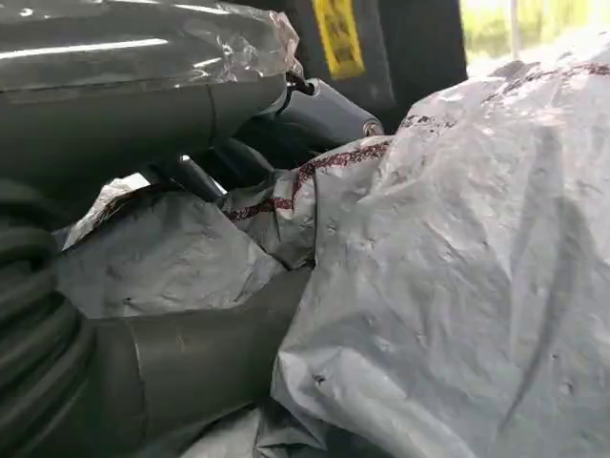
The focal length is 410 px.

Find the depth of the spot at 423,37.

Approximately 256 mm

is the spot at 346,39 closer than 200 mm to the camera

No

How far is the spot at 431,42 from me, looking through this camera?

Approximately 257 mm

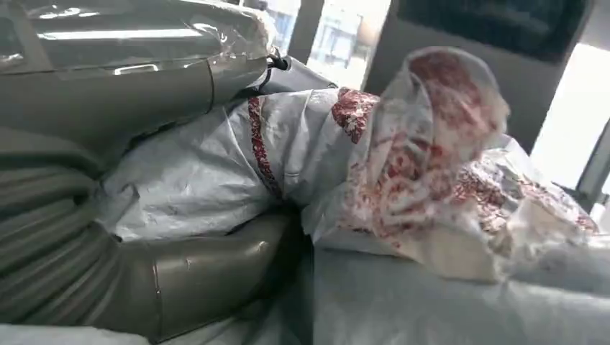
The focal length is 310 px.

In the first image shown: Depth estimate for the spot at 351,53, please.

Approximately 260 mm

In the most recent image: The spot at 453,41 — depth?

Approximately 243 mm

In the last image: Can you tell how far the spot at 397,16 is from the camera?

Approximately 243 mm

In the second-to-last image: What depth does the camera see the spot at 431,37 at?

Approximately 256 mm

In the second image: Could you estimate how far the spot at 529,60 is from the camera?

Approximately 241 mm

